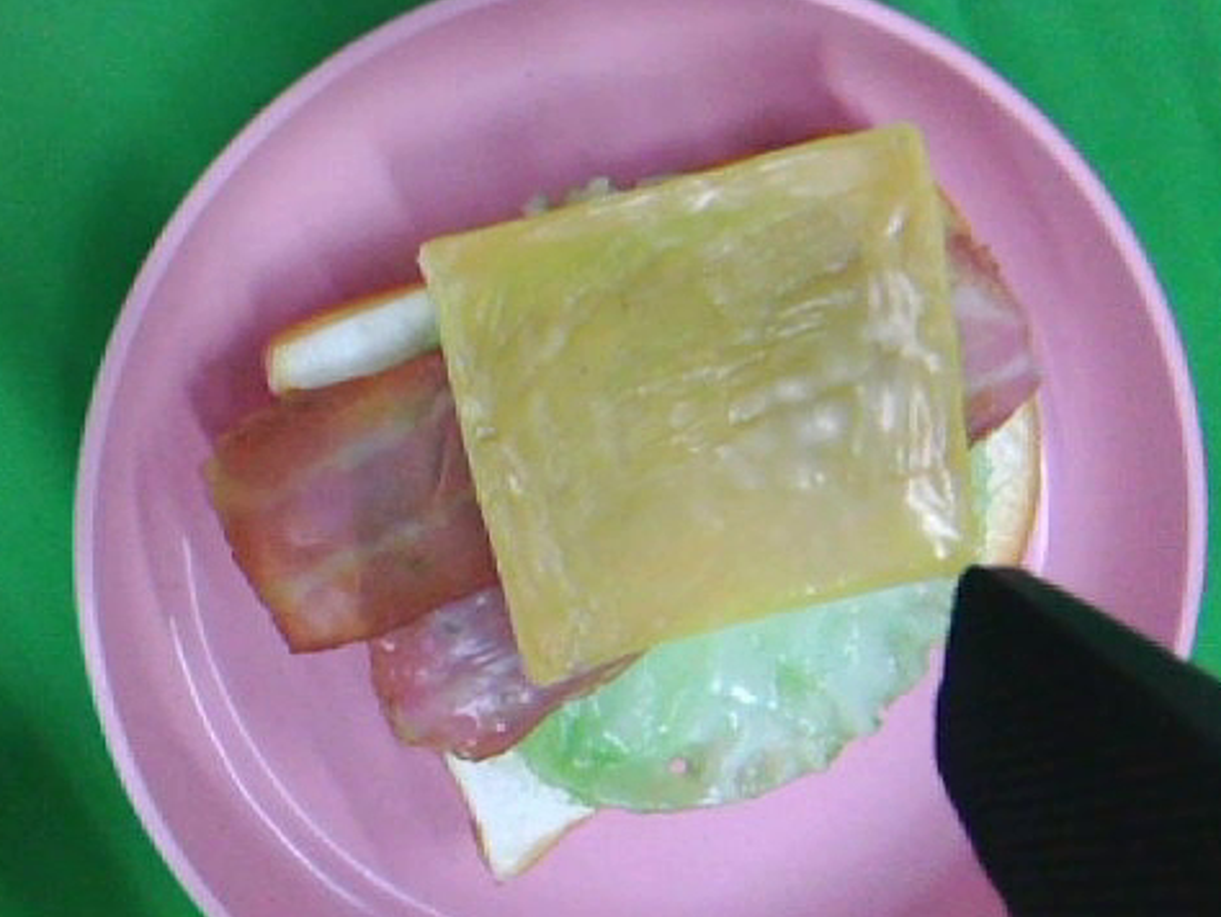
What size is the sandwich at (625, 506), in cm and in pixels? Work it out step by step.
True size ≈ 14.8 cm
Edge pixels: (277, 627), (1035, 366)
Size in pixels = sqrt((1035 - 277)^2 + (627 - 366)^2) = 802 px
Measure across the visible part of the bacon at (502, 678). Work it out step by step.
True size ≈ 2.7 cm
Edge pixels: (464, 598), (527, 731)
Size in pixels = sqrt((527 - 464)^2 + (731 - 598)^2) = 147 px
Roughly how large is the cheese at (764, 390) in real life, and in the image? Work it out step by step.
True size ≈ 8.7 cm
Edge pixels: (472, 466), (956, 341)
Size in pixels = sqrt((956 - 472)^2 + (466 - 341)^2) = 500 px
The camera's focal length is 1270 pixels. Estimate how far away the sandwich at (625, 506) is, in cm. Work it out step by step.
Distance from the camera = focal length * true size / size in pixels = 1270 * 14.8 / 802 = 23.4 cm
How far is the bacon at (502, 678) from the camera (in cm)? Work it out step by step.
Distance from the camera = focal length * true size / size in pixels = 1270 * 2.7 / 147 = 23.3 cm
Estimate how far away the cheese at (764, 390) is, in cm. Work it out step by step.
Distance from the camera = focal length * true size / size in pixels = 1270 * 8.7 / 500 = 22.1 cm
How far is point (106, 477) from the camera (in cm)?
22.7
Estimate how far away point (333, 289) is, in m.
0.245
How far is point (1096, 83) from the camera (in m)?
0.267
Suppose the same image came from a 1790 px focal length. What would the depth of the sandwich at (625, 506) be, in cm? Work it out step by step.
Distance from the camera = focal length * true size / size in pixels = 1790 * 14.8 / 802 = 33.0 cm
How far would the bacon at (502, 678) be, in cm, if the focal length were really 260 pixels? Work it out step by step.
Distance from the camera = focal length * true size / size in pixels = 260 * 2.7 / 147 = 4.8 cm
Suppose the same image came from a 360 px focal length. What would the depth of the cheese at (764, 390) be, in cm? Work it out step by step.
Distance from the camera = focal length * true size / size in pixels = 360 * 8.7 / 500 = 6.3 cm
